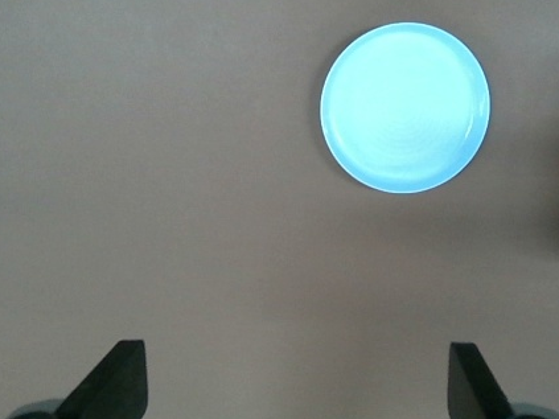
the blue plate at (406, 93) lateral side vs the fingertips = Right
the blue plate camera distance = 569 millimeters
